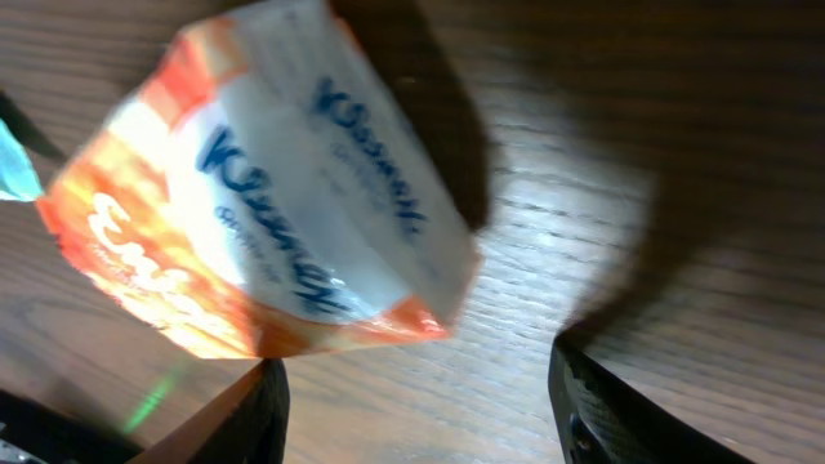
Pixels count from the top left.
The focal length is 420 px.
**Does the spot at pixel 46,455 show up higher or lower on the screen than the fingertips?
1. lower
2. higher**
1

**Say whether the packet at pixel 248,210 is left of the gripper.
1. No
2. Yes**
2

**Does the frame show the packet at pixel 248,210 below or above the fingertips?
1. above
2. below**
1

